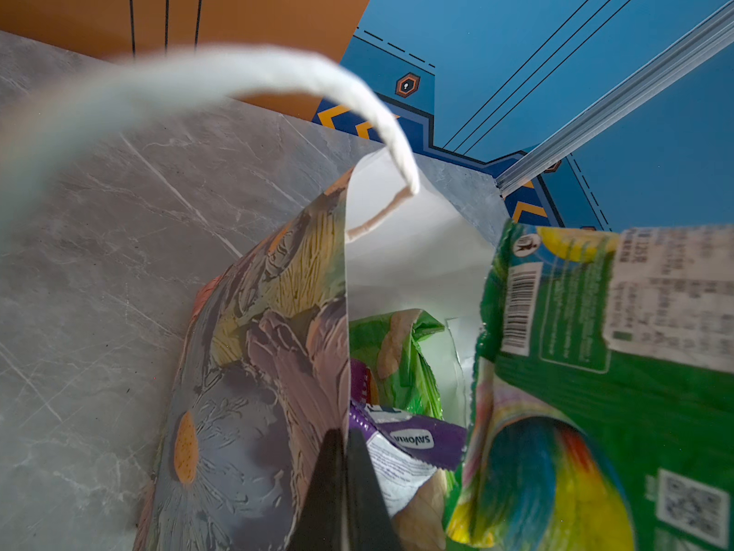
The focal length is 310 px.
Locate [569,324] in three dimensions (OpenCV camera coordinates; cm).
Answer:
(6.6, 1.5, 10.8)

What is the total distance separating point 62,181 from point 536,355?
0.446 m

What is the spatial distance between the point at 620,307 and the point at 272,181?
17.31 inches

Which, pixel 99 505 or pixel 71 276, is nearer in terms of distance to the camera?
pixel 99 505

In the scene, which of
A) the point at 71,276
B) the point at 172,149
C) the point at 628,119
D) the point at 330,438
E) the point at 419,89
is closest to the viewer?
the point at 330,438

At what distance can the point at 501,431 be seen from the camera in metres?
0.112

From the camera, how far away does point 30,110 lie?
12.21 inches

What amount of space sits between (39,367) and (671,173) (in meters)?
1.001

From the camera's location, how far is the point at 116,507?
247 millimetres

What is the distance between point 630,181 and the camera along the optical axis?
69.5 centimetres

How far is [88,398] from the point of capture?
0.851 feet

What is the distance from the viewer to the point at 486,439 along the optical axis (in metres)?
0.114

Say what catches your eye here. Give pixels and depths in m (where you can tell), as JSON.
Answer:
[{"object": "lighter green packet", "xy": [395, 352], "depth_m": 0.230}, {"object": "purple packet", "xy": [420, 437]}]

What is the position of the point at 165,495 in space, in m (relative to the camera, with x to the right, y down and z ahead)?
(-0.109, 0.111, 0.160)

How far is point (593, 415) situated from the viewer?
9.8 centimetres

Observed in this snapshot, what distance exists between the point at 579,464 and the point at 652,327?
0.042m

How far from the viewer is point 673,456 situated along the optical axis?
85 mm

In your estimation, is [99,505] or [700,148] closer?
[99,505]
